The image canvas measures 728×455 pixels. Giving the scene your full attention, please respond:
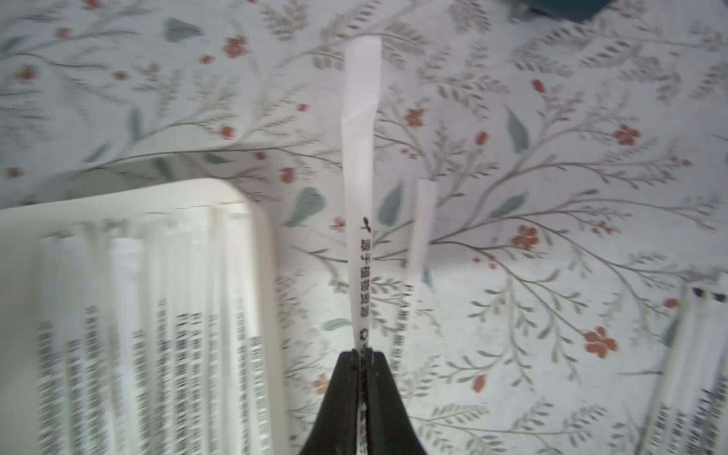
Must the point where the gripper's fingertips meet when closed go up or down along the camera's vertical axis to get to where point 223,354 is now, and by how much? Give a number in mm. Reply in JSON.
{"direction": "down", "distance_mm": 37}

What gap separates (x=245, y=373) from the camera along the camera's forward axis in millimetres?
182

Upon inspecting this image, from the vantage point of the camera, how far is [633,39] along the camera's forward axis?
0.171 meters

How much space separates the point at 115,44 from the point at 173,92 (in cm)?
6.4

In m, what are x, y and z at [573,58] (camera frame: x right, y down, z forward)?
(0.145, -0.105, 0.173)

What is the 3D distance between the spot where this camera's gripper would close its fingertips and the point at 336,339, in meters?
0.085

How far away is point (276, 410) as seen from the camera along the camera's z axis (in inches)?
6.68

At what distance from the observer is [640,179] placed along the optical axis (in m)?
0.165

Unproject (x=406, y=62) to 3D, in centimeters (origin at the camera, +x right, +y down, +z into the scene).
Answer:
(3.3, -10.7, 18.1)

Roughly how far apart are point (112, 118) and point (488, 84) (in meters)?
0.283

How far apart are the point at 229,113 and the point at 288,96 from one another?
46 mm

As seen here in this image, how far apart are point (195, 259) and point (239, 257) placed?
1.31 inches

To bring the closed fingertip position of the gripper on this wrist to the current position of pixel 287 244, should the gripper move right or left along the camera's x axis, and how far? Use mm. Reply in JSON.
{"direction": "left", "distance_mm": 52}

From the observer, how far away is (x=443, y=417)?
167 millimetres

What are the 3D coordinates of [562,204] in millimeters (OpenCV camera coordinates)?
(134, -12, 168)

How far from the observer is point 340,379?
0.257 ft

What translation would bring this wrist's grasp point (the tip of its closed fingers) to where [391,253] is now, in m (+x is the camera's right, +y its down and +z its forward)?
(0.021, -0.032, 0.080)

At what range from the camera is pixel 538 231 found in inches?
6.63

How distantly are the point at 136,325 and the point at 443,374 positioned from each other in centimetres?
22.1

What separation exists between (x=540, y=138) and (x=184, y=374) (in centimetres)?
29.1

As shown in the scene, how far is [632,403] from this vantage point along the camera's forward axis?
15.9 centimetres

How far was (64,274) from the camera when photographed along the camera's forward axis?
192mm
